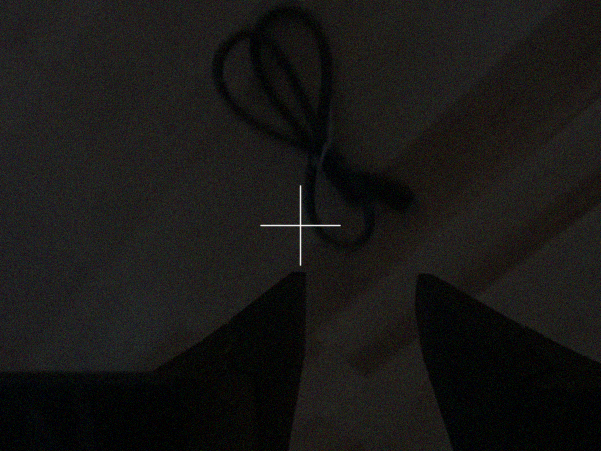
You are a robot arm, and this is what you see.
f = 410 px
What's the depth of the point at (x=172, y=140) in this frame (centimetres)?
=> 19.4 cm
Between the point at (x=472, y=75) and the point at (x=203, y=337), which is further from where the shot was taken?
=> The point at (x=203, y=337)
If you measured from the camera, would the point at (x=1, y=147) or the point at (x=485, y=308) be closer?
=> The point at (x=485, y=308)
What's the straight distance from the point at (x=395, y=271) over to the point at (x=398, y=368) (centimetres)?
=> 6.5 cm
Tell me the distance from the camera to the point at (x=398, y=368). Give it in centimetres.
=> 23.4 cm
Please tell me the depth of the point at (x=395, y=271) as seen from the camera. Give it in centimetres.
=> 21.1 cm
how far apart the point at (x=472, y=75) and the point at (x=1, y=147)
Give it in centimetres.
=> 22.2 cm
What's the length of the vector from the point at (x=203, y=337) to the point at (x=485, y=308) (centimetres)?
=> 18.5 cm
